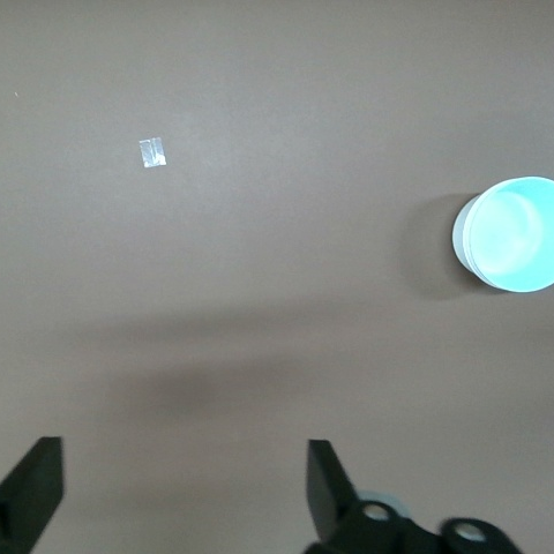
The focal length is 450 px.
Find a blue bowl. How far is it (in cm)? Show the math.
Position in the image: (519, 232)
Endpoints: (515, 179), (515, 292)
Size in the image = 292 − 179 = 113 px
Actual size ≈ 11.6 cm
Distance = focal length × actual size ÷ size in the image = 450 × 11.6 ÷ 113 = 46.2 cm
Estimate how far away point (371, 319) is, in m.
0.52
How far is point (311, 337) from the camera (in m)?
0.52
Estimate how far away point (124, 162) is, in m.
0.49
